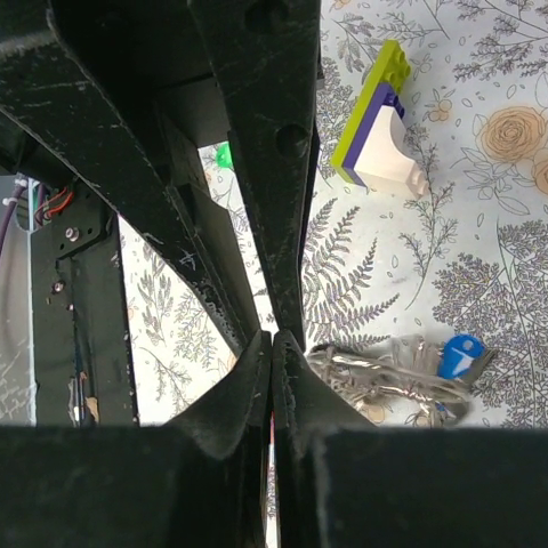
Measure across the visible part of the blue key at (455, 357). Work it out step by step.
Real size ≈ 3.1 cm
Endpoints: (439, 376), (474, 337)
Apparent size = √((474 - 439)² + (376 - 337)²) = 52 px
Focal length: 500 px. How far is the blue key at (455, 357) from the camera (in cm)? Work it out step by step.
Distance = focal length × real size / apparent size = 500 × 3.1 / 52 = 29.8 cm
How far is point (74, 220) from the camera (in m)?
0.497
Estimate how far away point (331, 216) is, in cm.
36.4
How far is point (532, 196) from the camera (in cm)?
30.0
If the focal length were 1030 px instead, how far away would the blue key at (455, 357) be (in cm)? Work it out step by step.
Distance = focal length × real size / apparent size = 1030 × 3.1 / 52 = 61.4 cm
